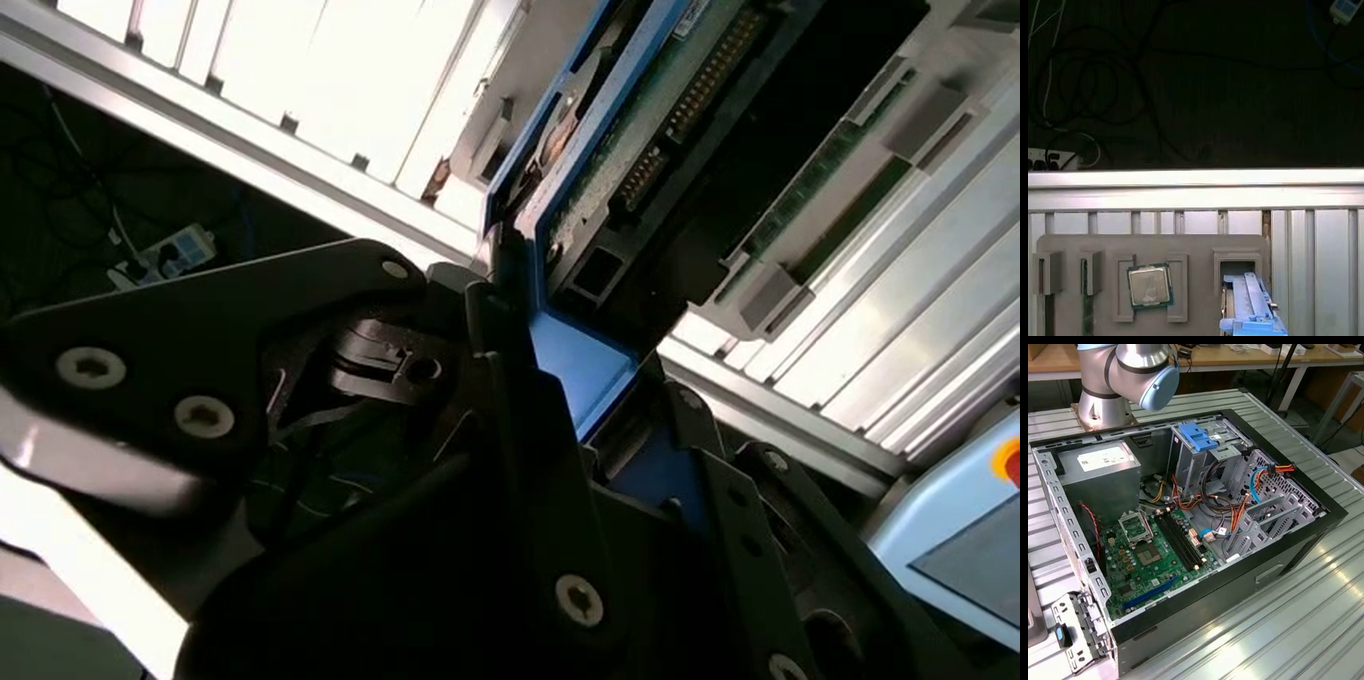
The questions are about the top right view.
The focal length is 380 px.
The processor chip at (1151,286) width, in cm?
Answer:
3.6cm
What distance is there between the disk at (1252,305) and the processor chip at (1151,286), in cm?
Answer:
17.1cm
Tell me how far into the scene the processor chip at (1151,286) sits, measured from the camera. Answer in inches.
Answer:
12.9in
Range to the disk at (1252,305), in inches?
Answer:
7.0in
